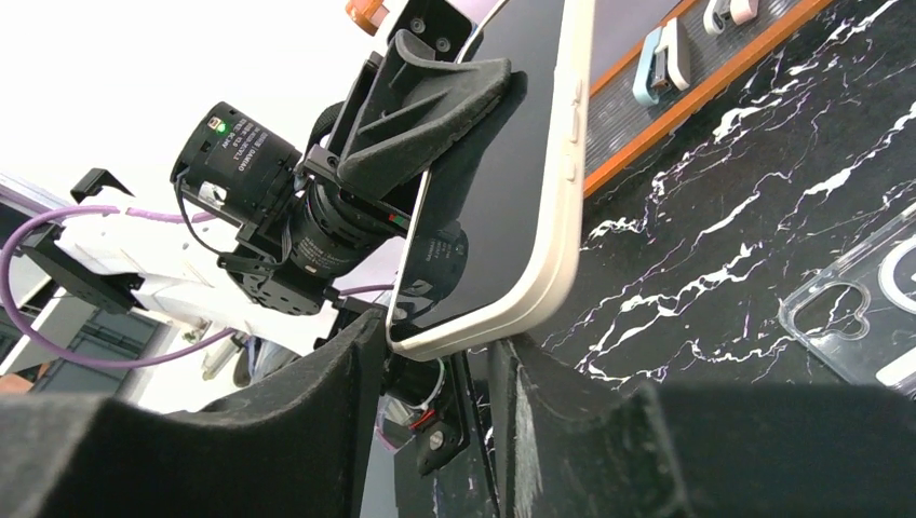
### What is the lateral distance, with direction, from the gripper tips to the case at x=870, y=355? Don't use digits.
Right by twenty-three centimetres

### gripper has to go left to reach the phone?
No

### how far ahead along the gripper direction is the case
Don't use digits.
Four centimetres

